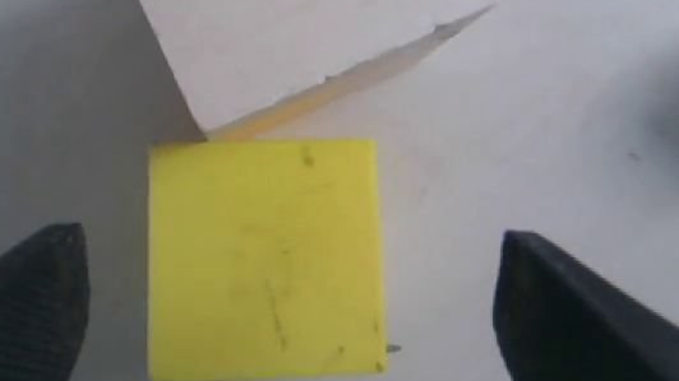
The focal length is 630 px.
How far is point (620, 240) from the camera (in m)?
0.223
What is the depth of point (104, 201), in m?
0.215
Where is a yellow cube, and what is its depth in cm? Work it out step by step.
Pixel: (266, 288)
Endpoints: (256, 141), (268, 376)
Size in the image = √((268 − 256)² + (376 − 141)²) = 235 px
True size ≈ 5.7 cm
Distance from the camera = focal length × true size / size in the image = 630 × 5.7 / 235 = 15.3 cm
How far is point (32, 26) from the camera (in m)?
0.222
